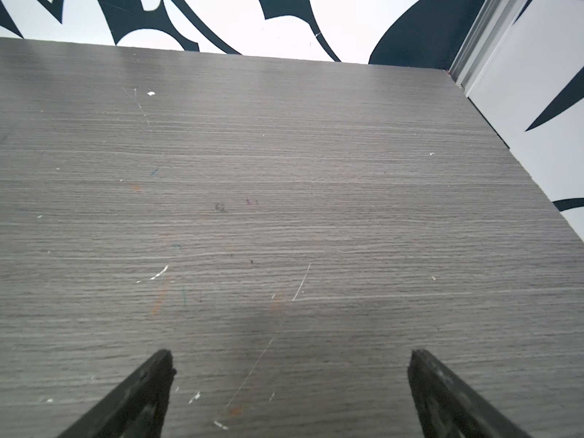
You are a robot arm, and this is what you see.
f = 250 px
Given point x=346, y=292 and point x=418, y=126, the farther one from the lens is point x=418, y=126.
Point x=64, y=114 is at a depth of 24.6 centimeters.
The z-distance from the camera to point x=169, y=369 is 9.0 centimeters.
Out of point x=467, y=16 and point x=291, y=243, the one further from the camera is point x=467, y=16.
The camera's distance to point x=186, y=29 comes out to 35.6 centimeters.
